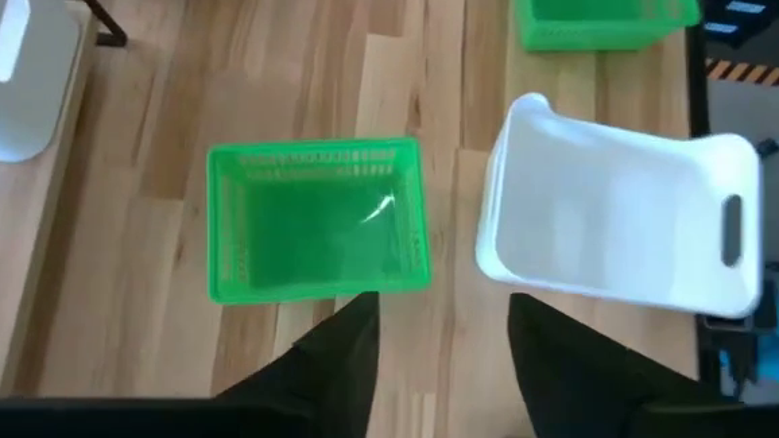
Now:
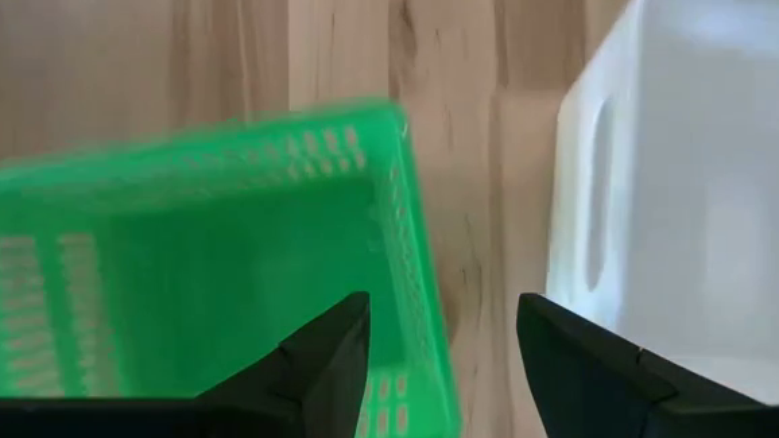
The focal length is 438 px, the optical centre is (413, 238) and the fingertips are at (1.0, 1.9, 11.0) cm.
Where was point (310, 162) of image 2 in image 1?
[369, 163]
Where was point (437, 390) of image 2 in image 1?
[422, 270]
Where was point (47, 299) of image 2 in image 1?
[232, 220]
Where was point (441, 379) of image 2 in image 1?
[425, 265]
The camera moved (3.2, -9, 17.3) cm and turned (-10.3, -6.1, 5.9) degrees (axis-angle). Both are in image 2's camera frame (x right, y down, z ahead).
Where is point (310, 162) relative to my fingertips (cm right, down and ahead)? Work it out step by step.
Match in image 1: (369, 163)
Lens distortion: small
With the camera's turn undone = (369, 163) rotated by (10.3, 6.1, -5.9) degrees = (403, 82)
Disparity in x = 403 - 310 = 93 px
Pixels from centre = 403 - 413 = -10 px
Depth = (focal length * move right - pixels from centre * move ahead) / disparity = (438 * 3.2 - (-10) * 17.3) / 93 = (1401.6 - (-173)) / 93 = 1574.6 / 93 = 16.9 cm
Right of the camera = (x - centre x) * depth / focal length = (310 - 413) * 16.9 / 438 = -4.0 cm
Down from the camera = (y - centre y) * depth / focal length = (162 - 238) * 16.9 / 438 = -2.9 cm
Offset = (right, down, depth) - fingertips = (-4.0, -2.9, 16.9) - (1.0, 1.9, 11.0) = (-5.0, -4.8, 5.9) cm
Between the fingers? no
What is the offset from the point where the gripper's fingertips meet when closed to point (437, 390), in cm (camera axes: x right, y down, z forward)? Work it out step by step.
Match in image 1: (422, 270)
Lens distortion: small
With the camera's turn undone = (422, 270) rotated by (10.3, 6.1, -5.9) degrees = (468, 187)
Disparity in y = 187 - 390 = -203 px
Pixels from centre = 187 - 238 = -51 px
Depth = (focal length * move down - pixels from centre * move ahead) / disparity = (438 * (-9) - (-51) * 17.3) / (-203) = (-3942 - (-882.3)) / (-203) = -3059.7 / (-203) = 15.1 cm
Right of the camera = (x - centre x) * depth / focal length = (437 - 413) * 15.1 / 438 = 0.8 cm
Down from the camera = (y - centre y) * depth / focal length = (390 - 238) * 15.1 / 438 = 5.2 cm
Offset = (right, down, depth) - fingertips = (0.8, 5.2, 15.1) - (1.0, 1.9, 11.0) = (-0.2, 3.3, 4.1) cm
Between the fingers? no
